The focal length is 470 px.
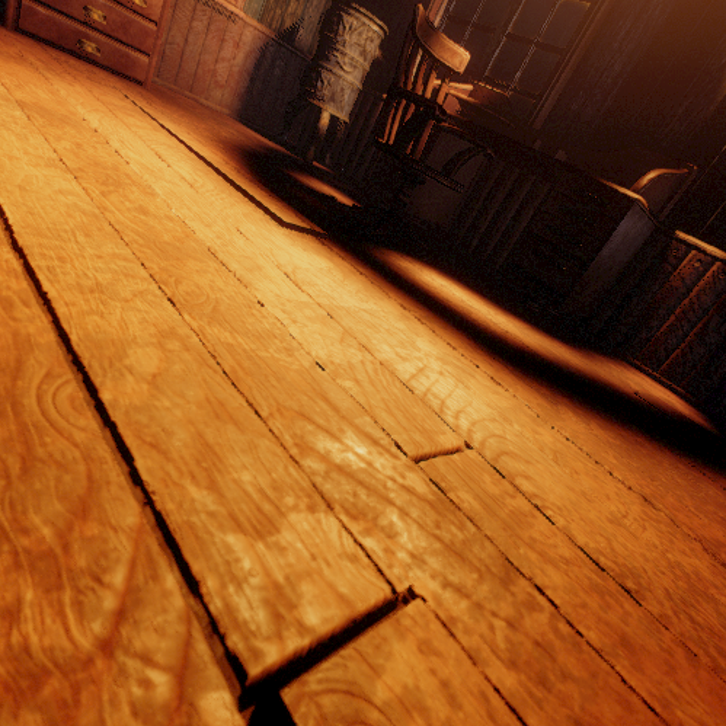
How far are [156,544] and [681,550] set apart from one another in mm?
1175

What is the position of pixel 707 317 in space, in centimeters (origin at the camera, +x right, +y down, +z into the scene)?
(217, -28, 292)

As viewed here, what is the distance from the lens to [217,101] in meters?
4.59

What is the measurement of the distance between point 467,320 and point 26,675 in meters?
1.90

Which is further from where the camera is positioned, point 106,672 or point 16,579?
point 16,579

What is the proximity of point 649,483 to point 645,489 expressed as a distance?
0.07 metres

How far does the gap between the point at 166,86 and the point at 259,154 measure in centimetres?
163

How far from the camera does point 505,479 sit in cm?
99

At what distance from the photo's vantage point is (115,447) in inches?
23.3

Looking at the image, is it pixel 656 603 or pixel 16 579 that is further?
pixel 656 603

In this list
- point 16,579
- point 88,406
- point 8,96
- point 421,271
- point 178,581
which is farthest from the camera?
point 421,271

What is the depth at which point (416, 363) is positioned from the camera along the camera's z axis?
4.38 feet

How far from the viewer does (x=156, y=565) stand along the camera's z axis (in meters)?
0.49

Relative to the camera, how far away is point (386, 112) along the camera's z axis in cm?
281

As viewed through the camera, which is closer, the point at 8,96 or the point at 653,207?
the point at 8,96

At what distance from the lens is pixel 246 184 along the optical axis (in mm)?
2218

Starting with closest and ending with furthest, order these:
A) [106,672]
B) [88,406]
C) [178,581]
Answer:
[106,672] < [178,581] < [88,406]

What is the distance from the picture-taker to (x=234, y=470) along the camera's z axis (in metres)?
0.65

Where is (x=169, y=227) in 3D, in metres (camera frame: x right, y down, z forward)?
(-0.55, -0.38, 1.33)

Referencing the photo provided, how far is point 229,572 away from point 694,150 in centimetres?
372

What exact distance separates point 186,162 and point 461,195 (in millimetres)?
2513

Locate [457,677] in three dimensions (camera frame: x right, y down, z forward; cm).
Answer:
(10, 34, 50)

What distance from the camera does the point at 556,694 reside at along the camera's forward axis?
0.58m
